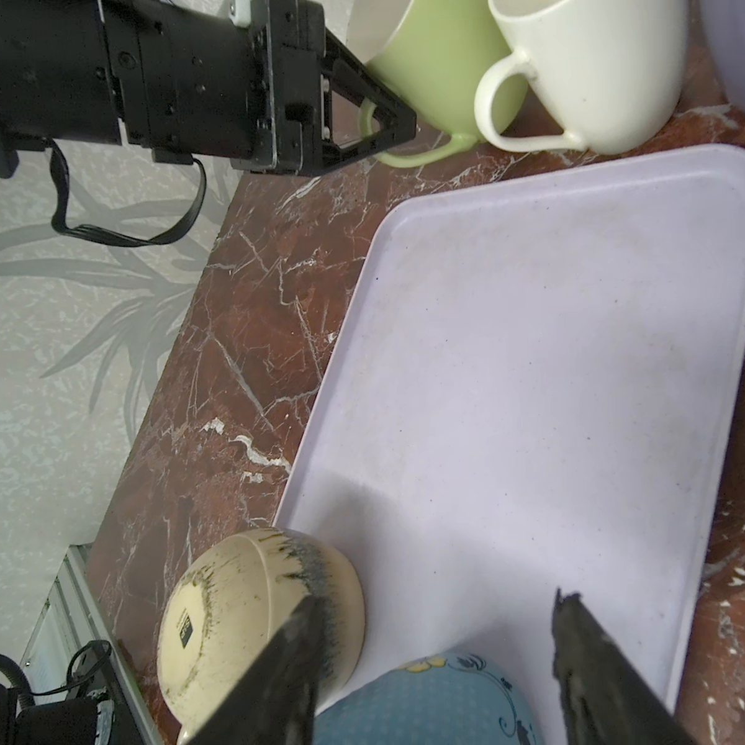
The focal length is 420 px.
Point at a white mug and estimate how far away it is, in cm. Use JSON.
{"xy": [595, 53], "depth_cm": 18.8}
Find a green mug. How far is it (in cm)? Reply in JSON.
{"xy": [426, 45], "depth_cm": 22.8}
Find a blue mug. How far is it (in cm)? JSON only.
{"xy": [446, 699], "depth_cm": 16.7}
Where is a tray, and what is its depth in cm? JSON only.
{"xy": [513, 448], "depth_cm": 23.5}
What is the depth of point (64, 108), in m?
0.17
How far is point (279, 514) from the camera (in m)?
0.32
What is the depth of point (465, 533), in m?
0.24
